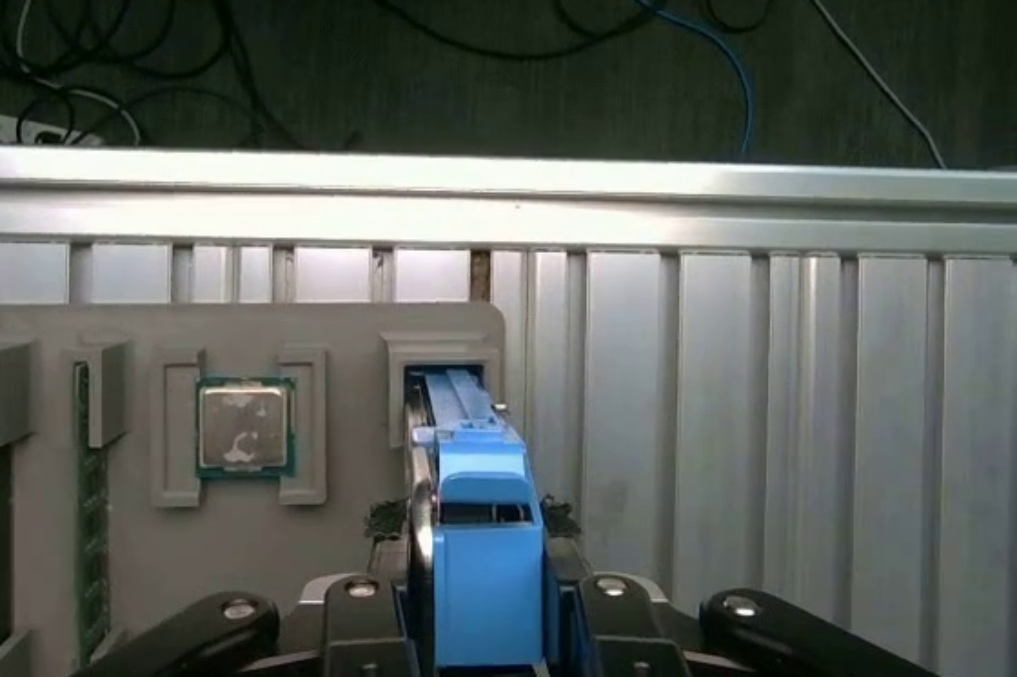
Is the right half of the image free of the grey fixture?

Yes

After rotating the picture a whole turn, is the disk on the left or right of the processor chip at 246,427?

Right

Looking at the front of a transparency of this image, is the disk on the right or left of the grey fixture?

Right

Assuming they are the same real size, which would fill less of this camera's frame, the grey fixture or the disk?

The grey fixture

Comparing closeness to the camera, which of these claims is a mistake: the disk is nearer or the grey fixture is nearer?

The grey fixture is nearer

